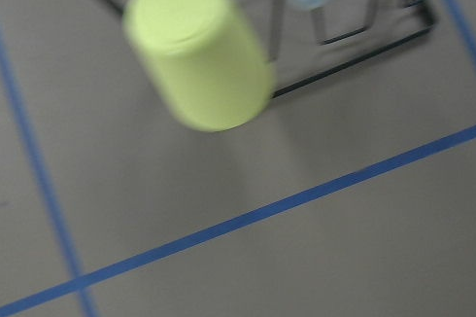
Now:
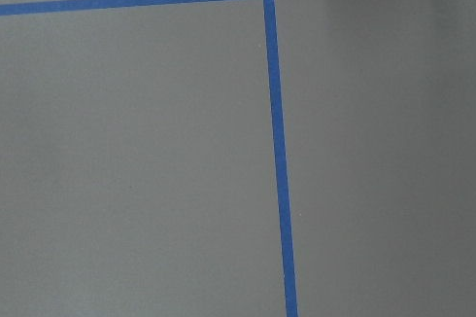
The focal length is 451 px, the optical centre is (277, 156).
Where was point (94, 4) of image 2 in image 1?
out of view
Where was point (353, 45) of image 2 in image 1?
[174, 313]
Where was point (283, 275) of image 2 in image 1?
out of view
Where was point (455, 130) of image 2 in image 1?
out of view
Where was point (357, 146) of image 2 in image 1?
out of view
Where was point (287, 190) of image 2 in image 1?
out of view
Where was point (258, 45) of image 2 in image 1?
out of view
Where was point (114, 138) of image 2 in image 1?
out of view
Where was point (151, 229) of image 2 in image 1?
out of view
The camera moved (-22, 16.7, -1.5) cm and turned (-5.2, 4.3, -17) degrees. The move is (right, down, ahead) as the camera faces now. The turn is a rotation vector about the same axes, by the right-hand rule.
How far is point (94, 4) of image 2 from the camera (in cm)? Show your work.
Match in image 1: out of view, so can't triangulate
Depth ≈ 40.9 cm
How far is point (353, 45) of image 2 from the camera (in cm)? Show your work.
Match in image 1: (174, 313)
Lens distortion: small
With the camera's turn undone = (174, 313) rotated by (5.2, -4.3, 17) degrees = (105, 231)
Disparity in x = 105 - 353 = -248 px
Pixels from centre = 105 - 277 = -172 px
Depth = (focal length · move right - pixels from centre · move ahead) / disparity = (451 · (-22) - (-172) · (-1.5)) / (-248) = (-9922 - 258) / (-248) = -10180 / (-248) = 41.0 cm
